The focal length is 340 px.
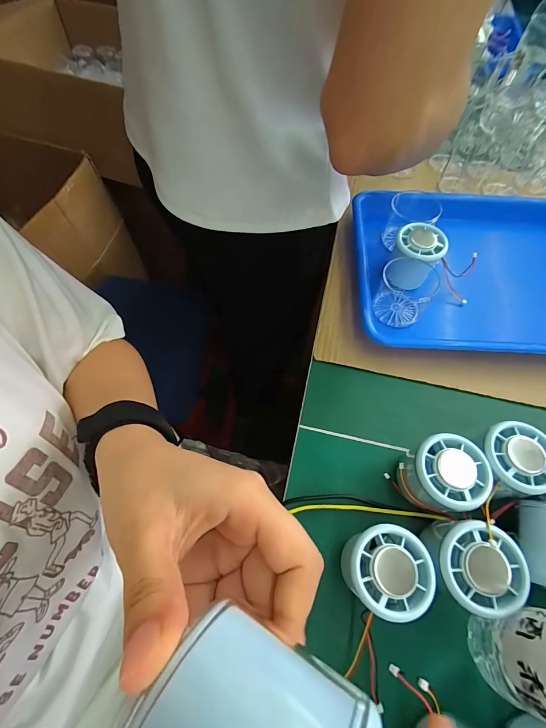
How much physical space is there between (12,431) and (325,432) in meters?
0.249

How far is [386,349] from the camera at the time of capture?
0.375 meters

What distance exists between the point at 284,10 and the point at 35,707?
0.508 meters

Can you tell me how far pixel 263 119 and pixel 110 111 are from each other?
623mm

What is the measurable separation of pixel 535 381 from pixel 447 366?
0.096 metres

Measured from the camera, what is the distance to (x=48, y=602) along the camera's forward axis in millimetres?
258

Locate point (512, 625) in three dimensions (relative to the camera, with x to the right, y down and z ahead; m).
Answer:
(0.155, 0.169, 0.217)

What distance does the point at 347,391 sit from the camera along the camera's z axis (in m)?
0.355

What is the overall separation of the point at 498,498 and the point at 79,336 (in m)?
0.383

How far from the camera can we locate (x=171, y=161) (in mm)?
288

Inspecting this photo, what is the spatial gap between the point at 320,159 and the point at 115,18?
0.980 metres

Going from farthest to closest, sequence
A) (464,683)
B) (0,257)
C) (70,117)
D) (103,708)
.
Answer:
(70,117) > (103,708) > (464,683) > (0,257)

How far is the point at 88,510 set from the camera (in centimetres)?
27.0

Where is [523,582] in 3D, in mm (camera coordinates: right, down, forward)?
(169, 147, 226)

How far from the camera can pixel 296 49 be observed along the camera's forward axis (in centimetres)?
19.9

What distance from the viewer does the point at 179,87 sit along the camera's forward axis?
233 mm

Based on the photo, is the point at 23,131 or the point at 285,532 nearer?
the point at 285,532

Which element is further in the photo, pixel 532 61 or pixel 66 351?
pixel 532 61

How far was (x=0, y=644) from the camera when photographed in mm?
228

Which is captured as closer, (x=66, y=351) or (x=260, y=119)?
(x=260, y=119)

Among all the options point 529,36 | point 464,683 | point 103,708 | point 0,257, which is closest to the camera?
point 0,257

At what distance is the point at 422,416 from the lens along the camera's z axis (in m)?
0.343

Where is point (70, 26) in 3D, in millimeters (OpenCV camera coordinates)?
(-527, -880, 873)
